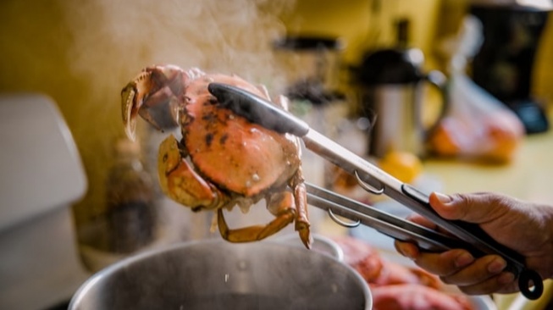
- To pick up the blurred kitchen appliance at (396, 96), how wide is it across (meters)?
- 0.18 m.
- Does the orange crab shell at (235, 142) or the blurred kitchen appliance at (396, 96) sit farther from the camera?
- The blurred kitchen appliance.
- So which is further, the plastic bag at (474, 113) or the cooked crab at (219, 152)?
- The plastic bag.
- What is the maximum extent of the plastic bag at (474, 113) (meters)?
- 0.30 m.
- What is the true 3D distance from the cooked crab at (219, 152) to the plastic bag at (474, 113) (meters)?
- 1.24 m.
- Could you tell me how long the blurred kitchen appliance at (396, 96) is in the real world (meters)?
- 0.26 m.
